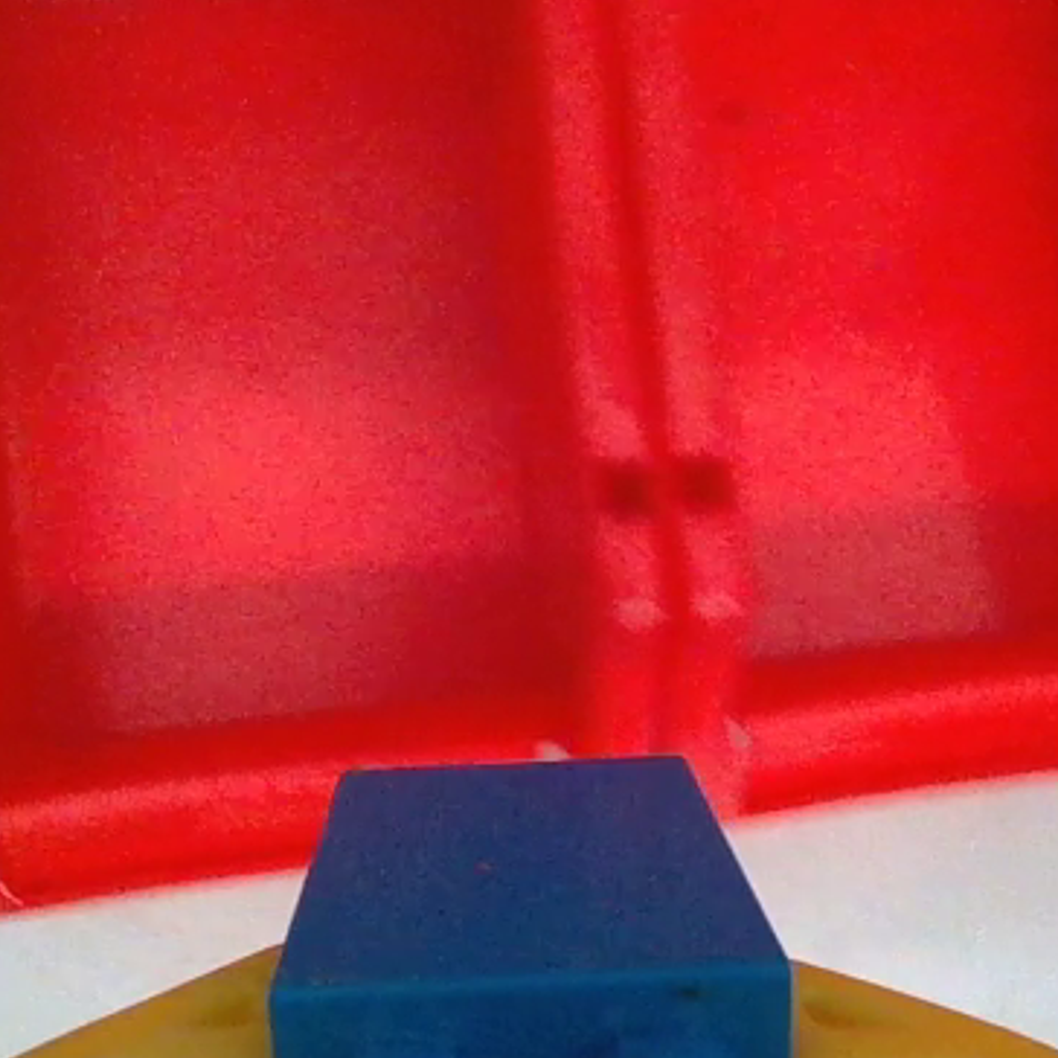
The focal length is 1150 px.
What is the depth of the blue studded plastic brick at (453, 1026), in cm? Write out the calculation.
Real size: about 3.0 cm
Opposite edges: (271, 1026), (789, 1026)
Size in pixels = 789 - 271 = 518 px
Depth = focal length * real size / size in pixels = 1150 * 3.0 / 518 = 6.7 cm
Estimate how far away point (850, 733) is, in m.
0.186
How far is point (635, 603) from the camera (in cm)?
15.0
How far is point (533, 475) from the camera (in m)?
0.203
